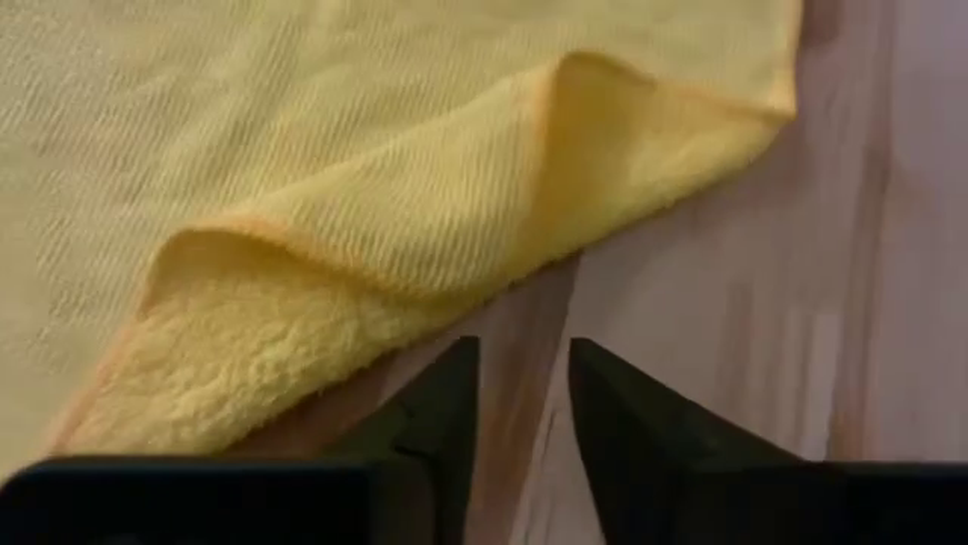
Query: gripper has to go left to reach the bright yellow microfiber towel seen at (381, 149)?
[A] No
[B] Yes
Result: B
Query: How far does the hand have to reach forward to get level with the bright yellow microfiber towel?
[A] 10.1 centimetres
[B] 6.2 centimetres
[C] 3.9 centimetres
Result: C
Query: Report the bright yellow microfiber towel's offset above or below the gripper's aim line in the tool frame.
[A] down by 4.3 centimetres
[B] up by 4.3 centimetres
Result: B
